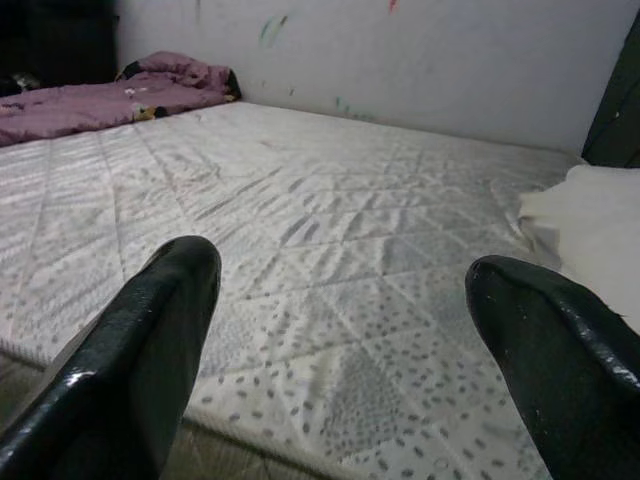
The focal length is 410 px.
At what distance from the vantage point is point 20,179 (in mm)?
675

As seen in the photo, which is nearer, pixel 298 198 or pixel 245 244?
pixel 245 244

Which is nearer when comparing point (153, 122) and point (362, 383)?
point (362, 383)

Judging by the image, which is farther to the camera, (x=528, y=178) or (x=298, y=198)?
(x=528, y=178)

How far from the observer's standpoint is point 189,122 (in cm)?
117.4

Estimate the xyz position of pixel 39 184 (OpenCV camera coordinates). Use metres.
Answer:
(-0.465, -0.091, 0.665)

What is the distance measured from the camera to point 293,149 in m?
1.009

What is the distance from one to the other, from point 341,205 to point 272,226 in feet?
0.507

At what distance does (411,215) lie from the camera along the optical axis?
0.706 metres

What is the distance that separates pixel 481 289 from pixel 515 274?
0.041ft

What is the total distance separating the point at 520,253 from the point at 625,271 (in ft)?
0.830

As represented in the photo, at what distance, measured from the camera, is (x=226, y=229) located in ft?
1.902

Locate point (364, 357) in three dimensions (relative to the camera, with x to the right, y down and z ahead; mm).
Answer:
(39, 109, 376)

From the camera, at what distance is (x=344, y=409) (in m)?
0.321

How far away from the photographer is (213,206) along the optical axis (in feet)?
2.128

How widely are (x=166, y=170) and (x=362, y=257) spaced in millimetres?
452

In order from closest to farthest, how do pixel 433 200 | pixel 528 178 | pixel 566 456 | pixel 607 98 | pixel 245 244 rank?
pixel 566 456
pixel 245 244
pixel 433 200
pixel 528 178
pixel 607 98

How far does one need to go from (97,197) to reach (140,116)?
592 millimetres

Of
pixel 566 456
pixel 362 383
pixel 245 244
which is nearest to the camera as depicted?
pixel 566 456

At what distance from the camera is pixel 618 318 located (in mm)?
66

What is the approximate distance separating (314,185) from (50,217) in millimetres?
432

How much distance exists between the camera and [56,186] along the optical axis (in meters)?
0.663

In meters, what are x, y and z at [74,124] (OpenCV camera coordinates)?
(-0.587, -0.274, 0.959)
